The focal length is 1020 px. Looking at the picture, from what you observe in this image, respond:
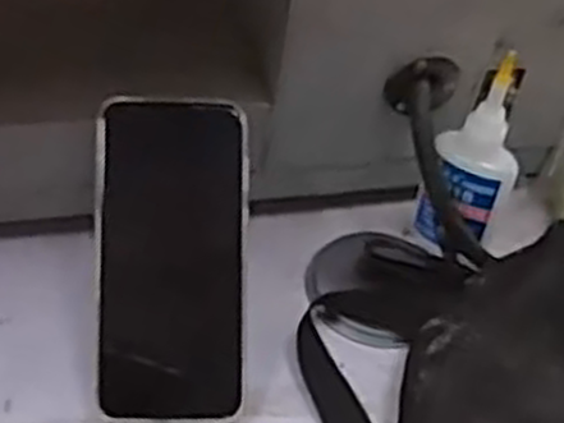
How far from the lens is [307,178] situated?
58.5 centimetres

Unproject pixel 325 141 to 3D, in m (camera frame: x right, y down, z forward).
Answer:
(0.023, -0.038, 0.570)

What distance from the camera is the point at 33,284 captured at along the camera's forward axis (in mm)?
559

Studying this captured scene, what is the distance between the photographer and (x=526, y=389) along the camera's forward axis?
473mm

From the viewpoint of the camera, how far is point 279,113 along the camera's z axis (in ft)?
1.80

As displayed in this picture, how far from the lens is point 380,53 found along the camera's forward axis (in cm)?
54.0

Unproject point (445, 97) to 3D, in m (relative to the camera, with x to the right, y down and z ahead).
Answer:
(0.087, -0.060, 0.564)

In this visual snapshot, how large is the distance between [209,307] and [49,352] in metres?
0.09

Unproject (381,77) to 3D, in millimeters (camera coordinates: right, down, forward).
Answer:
(52, -70, 550)

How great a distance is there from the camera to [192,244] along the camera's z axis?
20.13 inches

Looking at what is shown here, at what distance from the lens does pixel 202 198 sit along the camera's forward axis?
1.688ft

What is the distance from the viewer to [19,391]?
0.50 meters

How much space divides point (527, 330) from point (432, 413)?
0.06m

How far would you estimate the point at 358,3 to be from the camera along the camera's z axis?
20.21 inches
